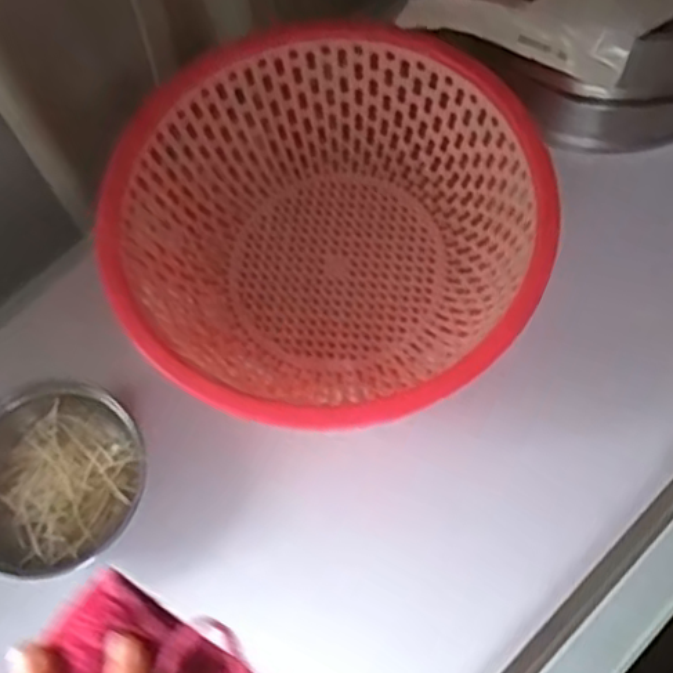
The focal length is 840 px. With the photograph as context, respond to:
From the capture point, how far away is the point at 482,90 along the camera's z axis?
0.671m

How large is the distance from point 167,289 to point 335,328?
143 millimetres

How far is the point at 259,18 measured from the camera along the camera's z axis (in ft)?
2.742

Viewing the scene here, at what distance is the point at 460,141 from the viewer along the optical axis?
0.720 metres

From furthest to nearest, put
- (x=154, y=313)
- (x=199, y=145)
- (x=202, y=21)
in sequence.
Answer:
1. (x=202, y=21)
2. (x=199, y=145)
3. (x=154, y=313)

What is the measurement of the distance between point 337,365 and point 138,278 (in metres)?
0.175

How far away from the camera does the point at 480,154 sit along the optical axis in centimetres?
70.3

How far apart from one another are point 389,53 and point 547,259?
0.746 ft

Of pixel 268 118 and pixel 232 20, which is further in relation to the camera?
pixel 232 20

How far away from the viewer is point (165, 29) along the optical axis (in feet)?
2.931

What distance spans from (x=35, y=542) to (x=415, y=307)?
36.1 cm

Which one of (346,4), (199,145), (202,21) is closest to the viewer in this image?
(199,145)

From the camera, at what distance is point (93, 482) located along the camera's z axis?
2.195 feet

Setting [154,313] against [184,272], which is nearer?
[154,313]

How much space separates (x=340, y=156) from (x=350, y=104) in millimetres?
47

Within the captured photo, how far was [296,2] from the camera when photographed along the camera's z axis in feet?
2.674

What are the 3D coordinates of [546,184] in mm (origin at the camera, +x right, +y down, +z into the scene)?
(158, -114, 629)

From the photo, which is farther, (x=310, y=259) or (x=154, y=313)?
(x=310, y=259)

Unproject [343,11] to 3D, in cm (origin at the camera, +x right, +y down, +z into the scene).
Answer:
(0.7, -30.9, 81.6)

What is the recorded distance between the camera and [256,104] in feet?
2.410

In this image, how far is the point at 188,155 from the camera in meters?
0.721

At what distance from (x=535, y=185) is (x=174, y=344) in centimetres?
29.6

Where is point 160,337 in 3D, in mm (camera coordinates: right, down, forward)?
(-129, 1, 623)
